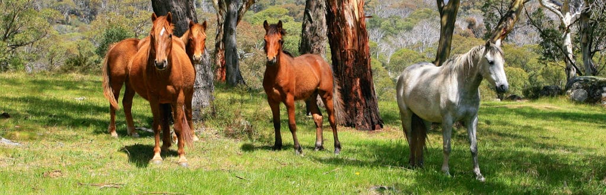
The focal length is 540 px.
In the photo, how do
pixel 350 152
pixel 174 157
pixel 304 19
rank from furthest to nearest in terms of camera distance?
pixel 304 19 > pixel 350 152 > pixel 174 157

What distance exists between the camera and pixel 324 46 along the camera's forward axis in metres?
14.7

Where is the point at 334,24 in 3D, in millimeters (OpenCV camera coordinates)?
(774, -1787, 13172)

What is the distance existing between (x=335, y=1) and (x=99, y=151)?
6.94 meters

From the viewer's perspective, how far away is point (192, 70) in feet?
28.1

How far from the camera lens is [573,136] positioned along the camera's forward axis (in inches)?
595

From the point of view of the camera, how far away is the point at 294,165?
8.11m

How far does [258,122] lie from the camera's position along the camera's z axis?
36.9ft

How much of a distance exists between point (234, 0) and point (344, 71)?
1131cm

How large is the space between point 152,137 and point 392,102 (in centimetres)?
1310

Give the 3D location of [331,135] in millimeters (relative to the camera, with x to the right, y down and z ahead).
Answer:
(652, 867, 12234)

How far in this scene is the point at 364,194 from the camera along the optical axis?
627cm

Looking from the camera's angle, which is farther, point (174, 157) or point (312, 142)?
point (312, 142)

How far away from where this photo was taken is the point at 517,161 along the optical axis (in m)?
9.34

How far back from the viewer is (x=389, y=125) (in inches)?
567

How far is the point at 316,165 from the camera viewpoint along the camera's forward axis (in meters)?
8.23

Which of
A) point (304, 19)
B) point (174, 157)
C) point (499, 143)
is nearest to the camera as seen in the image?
point (174, 157)

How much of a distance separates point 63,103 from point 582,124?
15.9 meters

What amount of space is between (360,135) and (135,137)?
504 centimetres

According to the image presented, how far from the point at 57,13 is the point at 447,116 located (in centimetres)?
4800

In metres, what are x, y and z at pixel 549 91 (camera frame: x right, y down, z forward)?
(12.75, -0.32, 27.86)

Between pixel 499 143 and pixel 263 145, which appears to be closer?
pixel 263 145

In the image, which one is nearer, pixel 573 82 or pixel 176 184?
pixel 176 184
